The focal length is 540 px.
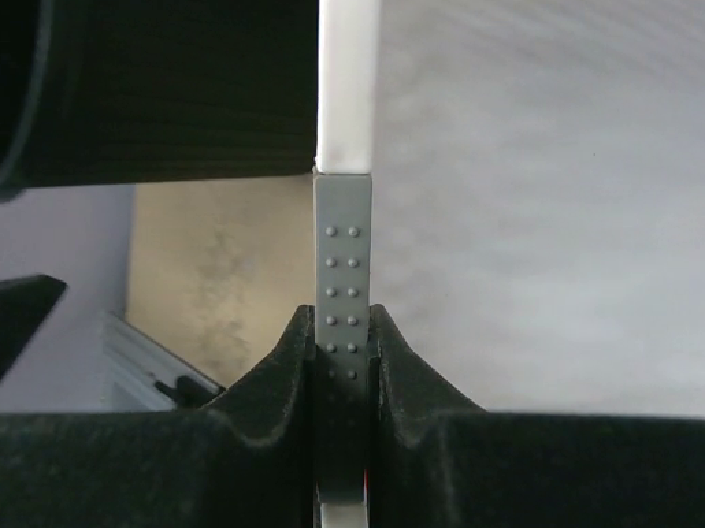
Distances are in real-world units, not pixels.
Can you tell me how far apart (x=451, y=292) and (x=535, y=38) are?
0.294 feet

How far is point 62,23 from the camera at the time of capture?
23.1 cm

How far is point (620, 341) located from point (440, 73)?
4.89 inches

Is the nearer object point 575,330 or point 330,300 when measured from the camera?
point 330,300

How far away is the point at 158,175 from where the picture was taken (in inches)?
13.98

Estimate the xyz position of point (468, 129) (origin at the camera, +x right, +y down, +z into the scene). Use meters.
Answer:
(0.038, -0.045, 0.178)

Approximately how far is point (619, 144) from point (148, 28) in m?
0.233

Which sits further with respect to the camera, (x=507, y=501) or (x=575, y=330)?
(x=575, y=330)

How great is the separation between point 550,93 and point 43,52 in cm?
21.3

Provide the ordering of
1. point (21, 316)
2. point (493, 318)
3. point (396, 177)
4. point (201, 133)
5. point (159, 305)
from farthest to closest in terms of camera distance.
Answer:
1. point (159, 305)
2. point (201, 133)
3. point (21, 316)
4. point (493, 318)
5. point (396, 177)

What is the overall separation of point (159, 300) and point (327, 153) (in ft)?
2.116

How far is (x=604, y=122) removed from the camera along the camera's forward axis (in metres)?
0.178

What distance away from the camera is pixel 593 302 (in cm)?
20.2

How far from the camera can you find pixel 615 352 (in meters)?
0.210

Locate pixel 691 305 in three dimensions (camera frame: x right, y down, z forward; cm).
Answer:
(12.9, 1.6, 20.3)

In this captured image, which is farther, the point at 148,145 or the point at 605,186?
the point at 148,145

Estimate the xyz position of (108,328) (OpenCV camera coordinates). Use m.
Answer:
(-0.347, 0.093, 0.760)

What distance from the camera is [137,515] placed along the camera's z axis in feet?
0.103

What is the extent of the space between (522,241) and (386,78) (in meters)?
0.074

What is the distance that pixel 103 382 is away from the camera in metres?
0.792

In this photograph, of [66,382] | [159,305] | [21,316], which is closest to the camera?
[21,316]

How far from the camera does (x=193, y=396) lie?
63.5cm

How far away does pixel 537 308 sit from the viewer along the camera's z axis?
202 mm
